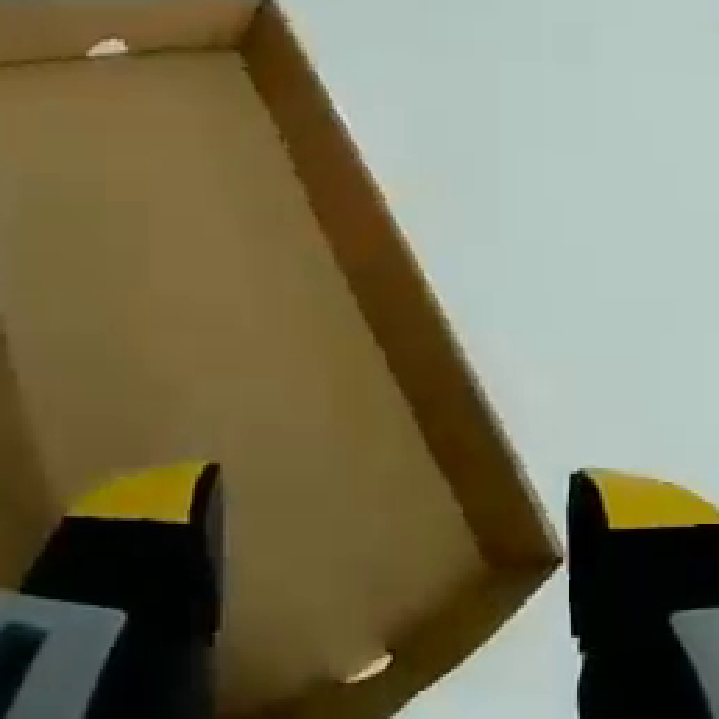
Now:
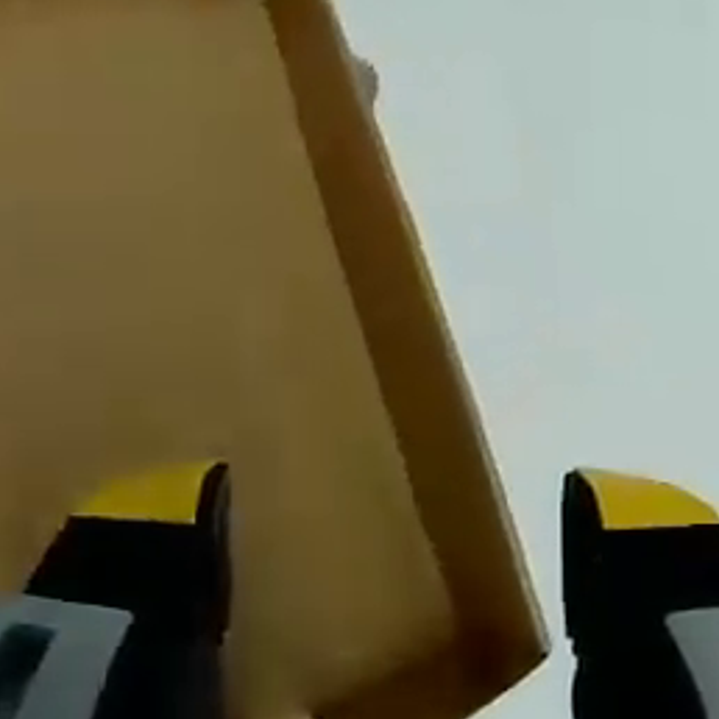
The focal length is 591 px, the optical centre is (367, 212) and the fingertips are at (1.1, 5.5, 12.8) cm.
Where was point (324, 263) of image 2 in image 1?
[336, 285]
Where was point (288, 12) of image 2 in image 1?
[274, 80]
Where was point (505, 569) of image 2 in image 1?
[523, 511]
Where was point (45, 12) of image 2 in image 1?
[70, 89]
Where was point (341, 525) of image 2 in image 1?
[380, 492]
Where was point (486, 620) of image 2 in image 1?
[511, 552]
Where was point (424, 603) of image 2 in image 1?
[459, 549]
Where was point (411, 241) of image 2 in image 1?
[408, 255]
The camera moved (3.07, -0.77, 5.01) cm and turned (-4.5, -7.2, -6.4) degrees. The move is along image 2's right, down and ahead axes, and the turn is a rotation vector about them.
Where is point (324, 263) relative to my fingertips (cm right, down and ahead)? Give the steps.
In image 1: (336, 285)
Lens distortion: small
Without the rotation = (336, 285) rotated by (4.5, 7.2, 6.4) degrees = (405, 239)
Parallax in x = 405 − 324 = 81 px
Pixels from centre = 405 − 367 = 38 px
Depth = (focal length × move right − pixels from centre × move ahead) ÷ parallax = (591 × 3.07 − 38 × 5.01) ÷ 81 = (1814.37 − 190.38) ÷ 81 = 1623.99 ÷ 81 = 20.0 cm
Right of the camera = (x − centre x) × depth ÷ focal length = (324 − 367) × 20.0 ÷ 591 = -1.5 cm
Down from the camera = (y − centre y) × depth ÷ focal length = (263 − 212) × 20.0 ÷ 591 = 1.7 cm
From the fingertips = (right, down, depth) − fingertips = (-1.5, 1.7, 20.0) − (1.1, 5.5, 12.8) = (-2.6, -3.8, 7.2) cm
Would closing now pinch that exact spot? no
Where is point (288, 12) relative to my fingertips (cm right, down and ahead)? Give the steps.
In image 1: (274, 80)
Lens distortion: small
Without the rotation = (274, 80) rotated by (4.5, 7.2, 6.4) degrees = (366, 26)
Parallax in x = 366 − 288 = 78 px
Pixels from centre = 366 − 367 = -1 px
Depth = (focal length × move right − pixels from centre × move ahead) ÷ parallax = (591 × 3.07 − (-1) × 5.01) ÷ 78 = (1814.37 − (-5.01)) ÷ 78 = 1819.38 ÷ 78 = 23.3 cm
Right of the camera ≈ -3.3 cm
Down from the camera ≈ -8.3 cm
From the fingertips = (right, down, depth) − fingertips = (-3.3, -8.3, 23.3) − (1.1, 5.5, 12.8) = (-4.4, -13.8, 10.5) cm
Would closing now pinch that exact spot? no
